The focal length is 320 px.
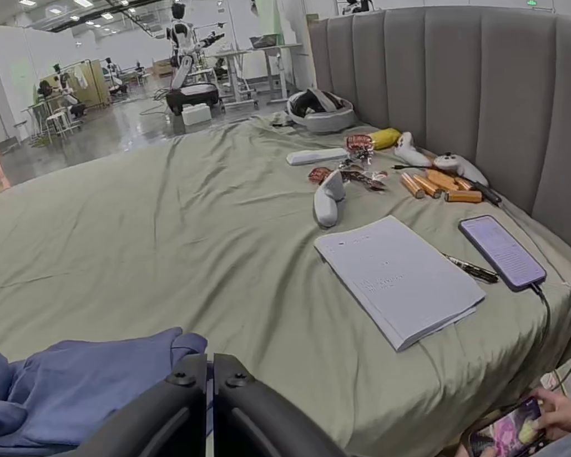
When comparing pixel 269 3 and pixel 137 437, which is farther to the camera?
pixel 269 3

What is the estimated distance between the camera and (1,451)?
170 millimetres

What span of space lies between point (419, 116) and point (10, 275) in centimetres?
97.3

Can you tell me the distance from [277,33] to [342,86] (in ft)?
10.108

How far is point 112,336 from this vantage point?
0.338 metres

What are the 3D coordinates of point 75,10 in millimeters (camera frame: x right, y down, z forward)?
(-4330, -5002, 4809)

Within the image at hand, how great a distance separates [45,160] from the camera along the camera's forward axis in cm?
332.6

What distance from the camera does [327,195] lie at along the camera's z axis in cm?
55.5

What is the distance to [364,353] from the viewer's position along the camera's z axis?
0.313 metres

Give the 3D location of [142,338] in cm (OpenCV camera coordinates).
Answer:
(-16.3, 13.2, 32.9)

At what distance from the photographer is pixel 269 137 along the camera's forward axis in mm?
943

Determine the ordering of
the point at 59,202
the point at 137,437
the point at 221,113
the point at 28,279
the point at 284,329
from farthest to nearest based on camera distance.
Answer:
the point at 221,113 > the point at 59,202 > the point at 28,279 > the point at 284,329 > the point at 137,437

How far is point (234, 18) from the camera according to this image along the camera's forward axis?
15.941 feet

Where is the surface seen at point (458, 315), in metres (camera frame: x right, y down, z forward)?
(0.209, 0.098, 0.337)

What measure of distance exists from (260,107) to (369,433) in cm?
387.8

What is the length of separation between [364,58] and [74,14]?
7541 mm

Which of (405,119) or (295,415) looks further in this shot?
(405,119)

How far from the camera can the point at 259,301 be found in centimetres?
38.6

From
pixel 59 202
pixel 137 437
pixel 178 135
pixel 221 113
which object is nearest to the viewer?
pixel 137 437

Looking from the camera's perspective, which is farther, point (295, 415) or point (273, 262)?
point (273, 262)

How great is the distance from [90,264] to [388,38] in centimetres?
86.0

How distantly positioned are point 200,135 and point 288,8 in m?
3.302

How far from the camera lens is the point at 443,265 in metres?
0.408
